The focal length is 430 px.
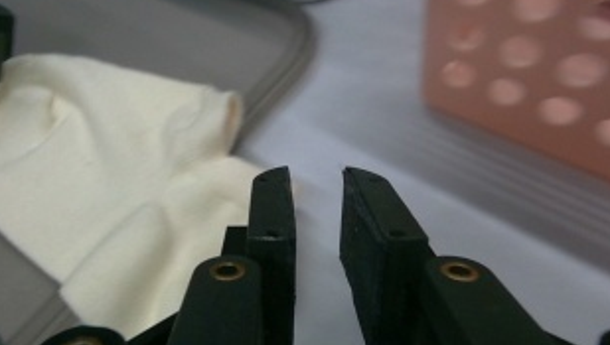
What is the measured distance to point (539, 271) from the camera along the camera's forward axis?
0.121 m

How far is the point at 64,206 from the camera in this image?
0.476ft

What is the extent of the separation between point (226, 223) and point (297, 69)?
0.257 feet

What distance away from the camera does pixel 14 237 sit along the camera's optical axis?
142 mm

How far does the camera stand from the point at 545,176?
13.7cm

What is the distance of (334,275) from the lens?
0.421ft

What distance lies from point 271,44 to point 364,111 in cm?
5.5

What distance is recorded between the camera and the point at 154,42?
0.202 m

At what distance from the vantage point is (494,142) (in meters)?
0.146

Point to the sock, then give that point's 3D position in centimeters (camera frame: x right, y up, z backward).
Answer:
(107, 184), at (-6.9, -0.4, -14.6)

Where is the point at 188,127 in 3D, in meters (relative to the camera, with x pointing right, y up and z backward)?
(-0.041, 0.016, -0.150)

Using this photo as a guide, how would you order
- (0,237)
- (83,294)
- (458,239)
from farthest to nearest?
(0,237) → (458,239) → (83,294)

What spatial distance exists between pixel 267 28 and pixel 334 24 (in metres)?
0.030

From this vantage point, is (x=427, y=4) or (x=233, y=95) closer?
(x=427, y=4)

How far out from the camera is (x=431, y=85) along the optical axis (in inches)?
5.80

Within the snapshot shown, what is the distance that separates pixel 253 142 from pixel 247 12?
0.077m

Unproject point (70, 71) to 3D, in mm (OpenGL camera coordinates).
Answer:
(-94, 40, -166)
